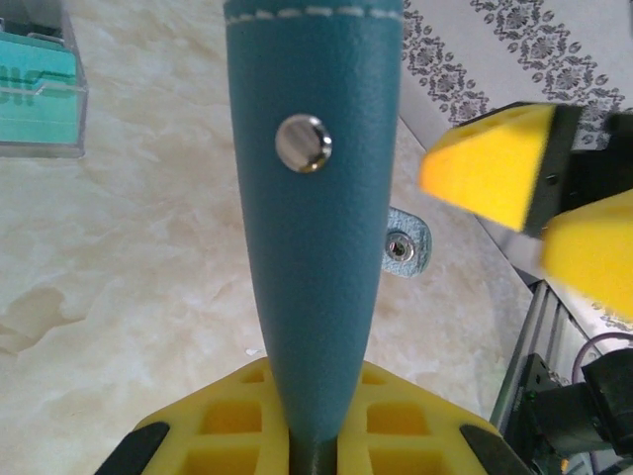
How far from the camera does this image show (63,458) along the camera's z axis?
17.9cm

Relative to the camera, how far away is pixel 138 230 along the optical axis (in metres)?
0.26

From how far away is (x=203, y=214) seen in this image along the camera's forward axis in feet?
0.98

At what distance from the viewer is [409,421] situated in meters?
0.07

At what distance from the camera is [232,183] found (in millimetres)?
337

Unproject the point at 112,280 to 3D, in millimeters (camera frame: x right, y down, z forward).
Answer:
(-119, 24, 234)

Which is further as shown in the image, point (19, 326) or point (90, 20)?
point (90, 20)

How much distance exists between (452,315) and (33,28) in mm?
443

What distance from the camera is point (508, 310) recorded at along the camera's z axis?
1.746 ft

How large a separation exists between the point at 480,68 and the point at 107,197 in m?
0.61

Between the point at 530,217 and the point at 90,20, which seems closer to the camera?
the point at 530,217

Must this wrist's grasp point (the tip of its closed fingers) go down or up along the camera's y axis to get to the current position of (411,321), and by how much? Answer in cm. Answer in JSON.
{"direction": "down", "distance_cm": 4.6}

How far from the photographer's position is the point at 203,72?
1.275 feet

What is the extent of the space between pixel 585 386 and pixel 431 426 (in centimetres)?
42.2

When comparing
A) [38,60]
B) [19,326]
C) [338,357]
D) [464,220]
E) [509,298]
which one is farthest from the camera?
[464,220]

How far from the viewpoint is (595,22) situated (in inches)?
20.86

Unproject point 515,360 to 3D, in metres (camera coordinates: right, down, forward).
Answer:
(0.254, 0.148, 0.475)

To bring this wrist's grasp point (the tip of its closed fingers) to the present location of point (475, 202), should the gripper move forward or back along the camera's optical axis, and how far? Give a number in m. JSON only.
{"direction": "forward", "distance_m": 0.080}

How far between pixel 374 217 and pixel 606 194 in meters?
0.17

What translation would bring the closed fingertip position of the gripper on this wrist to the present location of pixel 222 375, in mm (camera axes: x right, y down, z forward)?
(-56, 51, 152)

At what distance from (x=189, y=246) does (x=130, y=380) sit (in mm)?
99

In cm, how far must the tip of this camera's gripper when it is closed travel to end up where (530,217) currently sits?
14.3

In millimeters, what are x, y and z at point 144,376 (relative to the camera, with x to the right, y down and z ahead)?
(-93, 76, 218)

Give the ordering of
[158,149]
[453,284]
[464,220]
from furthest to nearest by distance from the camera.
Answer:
[464,220] → [453,284] → [158,149]

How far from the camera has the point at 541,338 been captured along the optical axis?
54.8 cm

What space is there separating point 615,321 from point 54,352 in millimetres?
765

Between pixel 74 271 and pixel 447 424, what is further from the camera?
pixel 74 271
